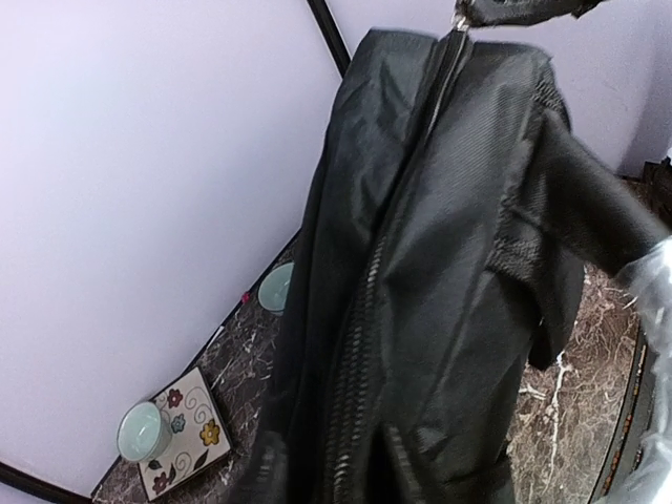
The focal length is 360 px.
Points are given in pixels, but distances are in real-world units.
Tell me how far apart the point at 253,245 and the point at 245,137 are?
0.772 feet

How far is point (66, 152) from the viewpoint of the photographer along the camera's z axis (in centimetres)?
46.0

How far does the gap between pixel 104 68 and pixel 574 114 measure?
90.0 cm

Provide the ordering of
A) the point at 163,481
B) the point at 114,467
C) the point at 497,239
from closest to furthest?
the point at 163,481 < the point at 497,239 < the point at 114,467

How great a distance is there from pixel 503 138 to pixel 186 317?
2.266ft

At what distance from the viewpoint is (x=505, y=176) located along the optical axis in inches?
4.93

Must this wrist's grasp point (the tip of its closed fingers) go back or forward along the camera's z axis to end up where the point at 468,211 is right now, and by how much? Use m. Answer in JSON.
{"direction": "forward", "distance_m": 0.028}

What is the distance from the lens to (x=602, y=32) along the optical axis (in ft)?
1.405

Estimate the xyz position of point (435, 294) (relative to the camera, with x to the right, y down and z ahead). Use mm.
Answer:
(35, 13, 113)

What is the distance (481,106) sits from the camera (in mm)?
123

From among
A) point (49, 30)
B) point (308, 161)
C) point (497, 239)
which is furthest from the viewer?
point (308, 161)

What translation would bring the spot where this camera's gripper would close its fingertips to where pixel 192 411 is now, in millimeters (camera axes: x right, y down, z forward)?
(-248, 235, 494)

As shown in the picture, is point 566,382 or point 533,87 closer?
point 533,87

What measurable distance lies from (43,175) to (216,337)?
0.459 meters

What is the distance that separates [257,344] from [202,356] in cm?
13.8

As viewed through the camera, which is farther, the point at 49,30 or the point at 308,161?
the point at 308,161

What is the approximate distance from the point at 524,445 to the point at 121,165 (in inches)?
28.98

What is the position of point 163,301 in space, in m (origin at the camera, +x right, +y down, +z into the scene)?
(-0.317, 0.094, 0.646)

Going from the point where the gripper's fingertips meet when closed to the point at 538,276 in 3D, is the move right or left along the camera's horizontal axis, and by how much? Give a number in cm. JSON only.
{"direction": "right", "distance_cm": 8.2}

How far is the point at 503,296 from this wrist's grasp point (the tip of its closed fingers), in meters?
0.080

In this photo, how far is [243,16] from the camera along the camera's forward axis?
0.632 metres

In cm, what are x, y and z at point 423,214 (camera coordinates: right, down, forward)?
(3.2, -1.3, 11.7)

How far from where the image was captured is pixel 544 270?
0.128m

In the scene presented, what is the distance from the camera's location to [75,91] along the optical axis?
1.458ft

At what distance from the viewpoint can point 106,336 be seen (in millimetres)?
566

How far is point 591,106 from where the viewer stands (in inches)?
21.70

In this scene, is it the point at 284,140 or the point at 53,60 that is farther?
the point at 284,140
